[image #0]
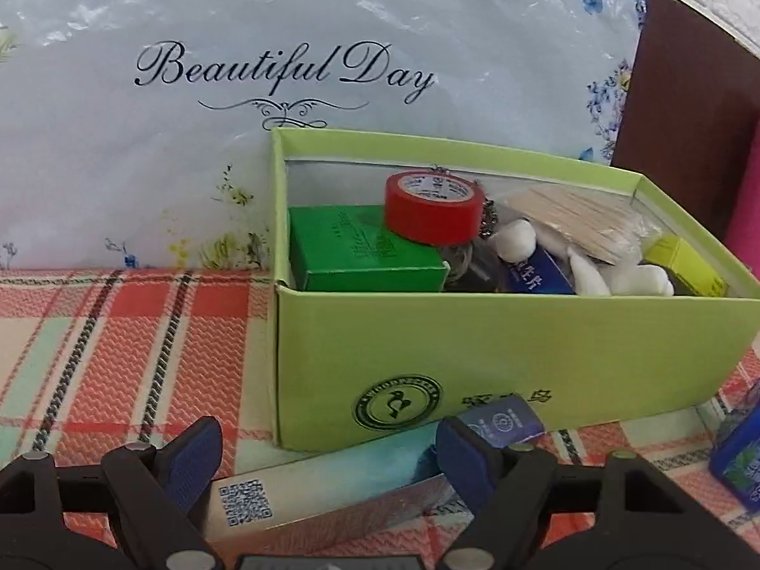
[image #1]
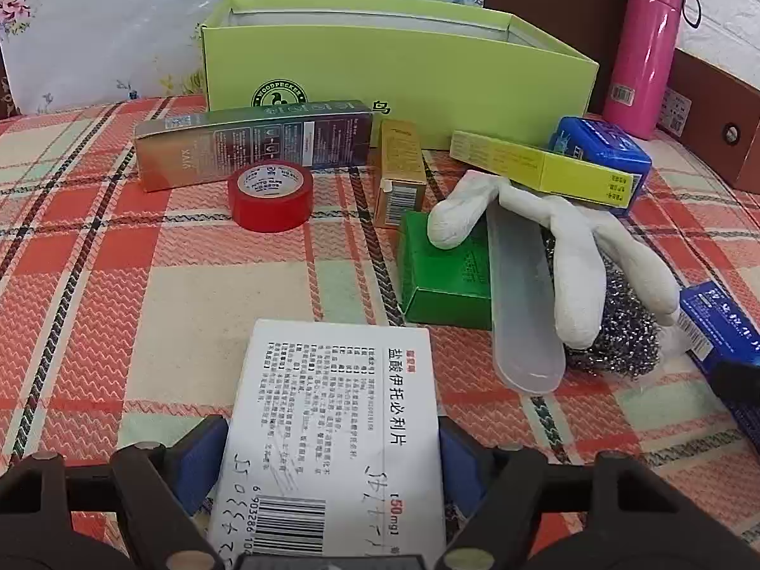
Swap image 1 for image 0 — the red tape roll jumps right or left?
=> Right
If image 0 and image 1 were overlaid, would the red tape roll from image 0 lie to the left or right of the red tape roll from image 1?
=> Right
